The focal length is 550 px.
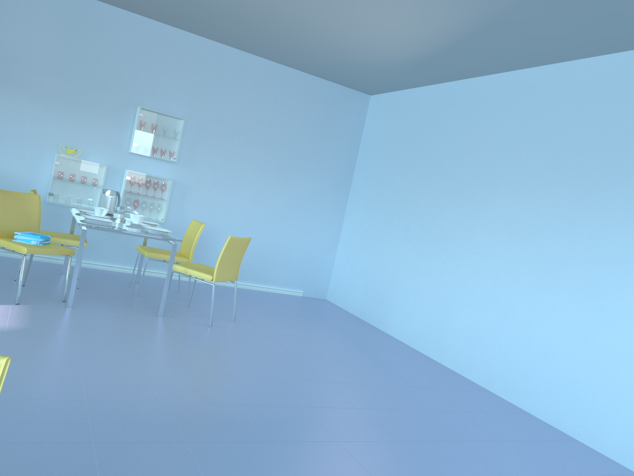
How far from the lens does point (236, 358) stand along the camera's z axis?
3466 mm

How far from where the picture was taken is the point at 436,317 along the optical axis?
4.72 meters

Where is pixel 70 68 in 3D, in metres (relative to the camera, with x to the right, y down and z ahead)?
(-2.29, -1.57, 5.10)

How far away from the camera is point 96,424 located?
2178 millimetres

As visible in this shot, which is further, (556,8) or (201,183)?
(201,183)

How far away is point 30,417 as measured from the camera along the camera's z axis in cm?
212

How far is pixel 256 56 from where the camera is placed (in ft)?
19.2

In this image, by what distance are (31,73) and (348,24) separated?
291 centimetres

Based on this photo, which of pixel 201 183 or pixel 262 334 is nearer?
pixel 262 334

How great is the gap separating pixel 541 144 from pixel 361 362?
6.87 feet

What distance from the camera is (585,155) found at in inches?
146

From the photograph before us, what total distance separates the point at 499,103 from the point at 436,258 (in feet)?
4.64

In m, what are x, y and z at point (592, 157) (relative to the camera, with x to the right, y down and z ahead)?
(1.84, -0.54, 3.66)

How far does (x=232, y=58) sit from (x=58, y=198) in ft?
7.35

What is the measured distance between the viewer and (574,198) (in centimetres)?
368

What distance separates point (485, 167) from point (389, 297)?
1627 mm

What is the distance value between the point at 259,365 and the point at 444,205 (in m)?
2.35

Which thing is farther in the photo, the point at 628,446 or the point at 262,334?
the point at 262,334

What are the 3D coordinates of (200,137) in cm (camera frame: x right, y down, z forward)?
(-122, -105, 572)

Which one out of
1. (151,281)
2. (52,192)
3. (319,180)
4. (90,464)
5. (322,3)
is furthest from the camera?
(319,180)

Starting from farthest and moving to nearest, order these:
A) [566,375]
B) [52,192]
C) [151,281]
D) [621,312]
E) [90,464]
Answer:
[151,281] → [52,192] → [566,375] → [621,312] → [90,464]

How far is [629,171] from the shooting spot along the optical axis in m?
3.40

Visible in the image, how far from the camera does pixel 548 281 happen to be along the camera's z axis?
12.2ft
